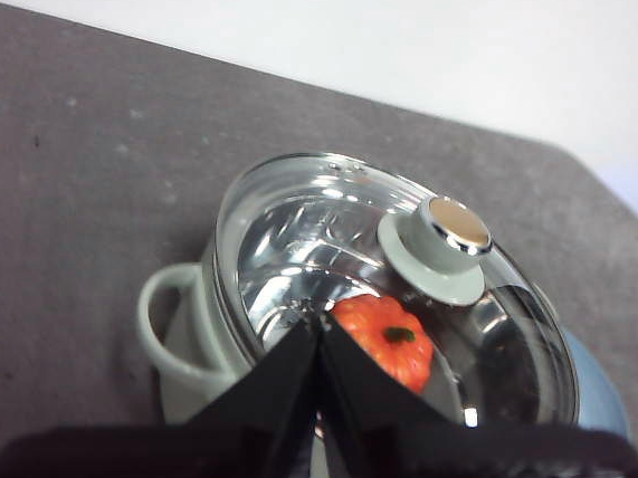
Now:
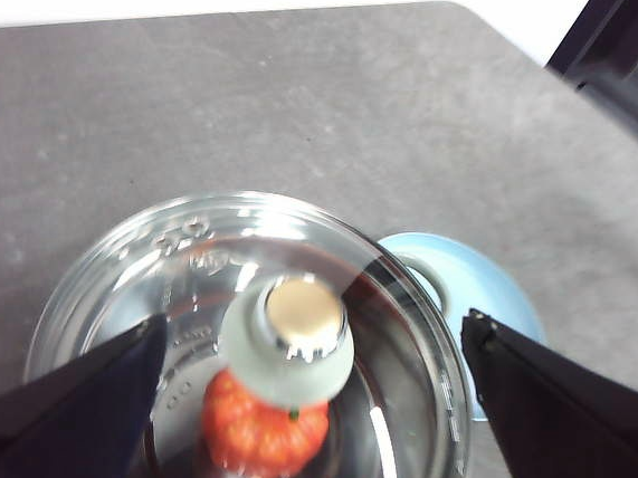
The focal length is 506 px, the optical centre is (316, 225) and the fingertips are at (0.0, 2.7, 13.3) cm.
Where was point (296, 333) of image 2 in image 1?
[451, 231]
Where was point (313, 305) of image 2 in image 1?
[465, 220]
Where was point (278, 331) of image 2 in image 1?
[438, 223]
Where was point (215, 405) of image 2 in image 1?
[336, 318]
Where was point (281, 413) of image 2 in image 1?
[398, 334]
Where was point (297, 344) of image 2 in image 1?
[452, 236]
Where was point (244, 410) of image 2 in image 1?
[362, 325]
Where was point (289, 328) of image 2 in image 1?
[446, 226]
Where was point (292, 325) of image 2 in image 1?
[449, 225]
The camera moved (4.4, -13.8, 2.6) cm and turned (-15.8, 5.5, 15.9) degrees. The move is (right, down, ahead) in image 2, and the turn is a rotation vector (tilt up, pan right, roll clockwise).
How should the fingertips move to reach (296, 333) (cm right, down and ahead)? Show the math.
Same point in image 1: (451, 231)
Lens distortion: small
With the camera's turn undone = (451, 231) rotated by (15.8, -5.5, -15.9) degrees = (382, 59)
Disparity in y = 59 - 333 = -274 px
Pixels from centre = 59 - 225 = -166 px
Depth = (focal length * move down - pixels from centre * move ahead) / disparity = (506 * (-13.8) - (-166) * 2.6) / (-274) = (-6982.8 - (-431.6)) / (-274) = -6551.2 / (-274) = 23.9 cm
Right of the camera = (x - centre x) * depth / focal length = (296 - 316) * 23.9 / 506 = -0.9 cm
Down from the camera = (y - centre y) * depth / focal length = (333 - 225) * 23.9 / 506 = 5.1 cm
Offset = (right, down, depth) - fingertips = (-0.9, 5.1, 23.9) - (0.0, 2.7, 13.3) = (-0.9, 2.4, 10.6) cm
Is that point where the fingertips would close? no
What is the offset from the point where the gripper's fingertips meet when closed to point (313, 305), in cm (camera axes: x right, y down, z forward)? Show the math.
Same point in image 1: (465, 220)
Lens distortion: small
With the camera's turn undone = (465, 220) rotated by (15.8, -5.5, -15.9) degrees = (393, 44)
Disparity in y = 44 - 305 = -261 px
Pixels from centre = 44 - 225 = -181 px
Depth = (focal length * move down - pixels from centre * move ahead) / disparity = (506 * (-13.8) - (-181) * 2.6) / (-261) = (-6982.8 - (-470.6)) / (-261) = -6512.2 / (-261) = 25.0 cm
Right of the camera = (x - centre x) * depth / focal length = (313 - 316) * 25.0 / 506 = -0.1 cm
Down from the camera = (y - centre y) * depth / focal length = (305 - 225) * 25.0 / 506 = 4.0 cm
Offset = (right, down, depth) - fingertips = (-0.1, 4.0, 25.0) - (0.0, 2.7, 13.3) = (-0.1, 1.3, 11.7) cm
Is that point where the fingertips would close? no
